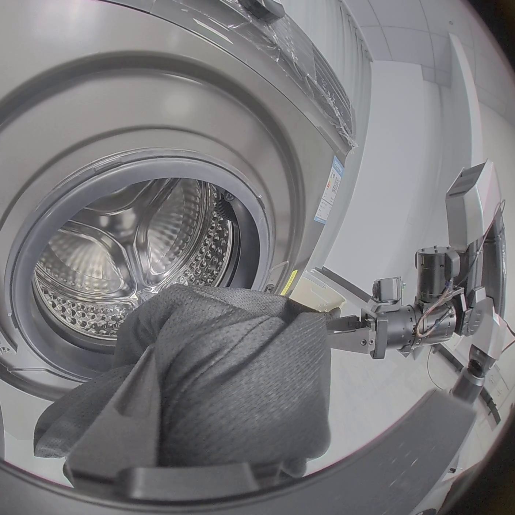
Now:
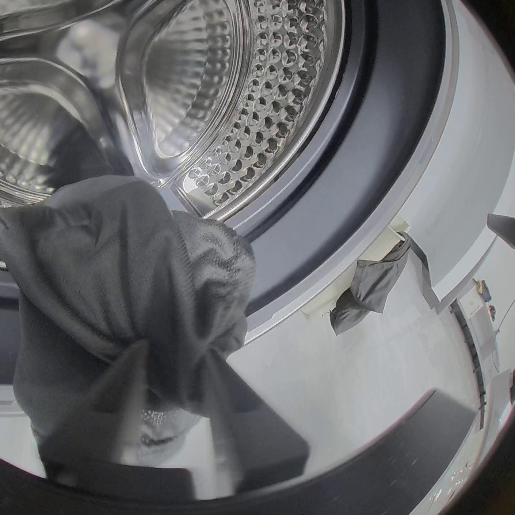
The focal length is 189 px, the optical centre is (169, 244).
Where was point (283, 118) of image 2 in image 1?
[220, 260]
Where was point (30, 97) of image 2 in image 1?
[80, 238]
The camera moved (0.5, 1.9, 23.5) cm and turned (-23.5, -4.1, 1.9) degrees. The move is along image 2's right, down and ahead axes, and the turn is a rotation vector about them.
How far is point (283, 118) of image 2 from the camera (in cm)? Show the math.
Same point in image 1: (220, 260)
Lens distortion: too large to triangulate
Depth: about 20.6 cm
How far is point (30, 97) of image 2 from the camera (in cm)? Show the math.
Same point in image 1: (80, 238)
Lens distortion: too large to triangulate
Depth: about 17.9 cm
